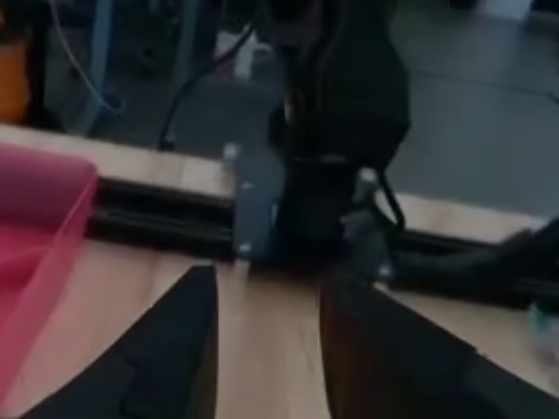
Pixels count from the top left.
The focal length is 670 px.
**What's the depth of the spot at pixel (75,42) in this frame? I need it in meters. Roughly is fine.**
Its depth is about 3.0 m.

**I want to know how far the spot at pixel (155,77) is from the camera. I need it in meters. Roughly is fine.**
Close to 3.2 m.

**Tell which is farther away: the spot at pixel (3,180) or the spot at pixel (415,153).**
The spot at pixel (415,153), it's more distant.

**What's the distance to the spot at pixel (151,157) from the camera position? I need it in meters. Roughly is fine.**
About 0.7 m.

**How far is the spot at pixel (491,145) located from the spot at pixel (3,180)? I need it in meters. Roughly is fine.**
Around 3.0 m, point to point.

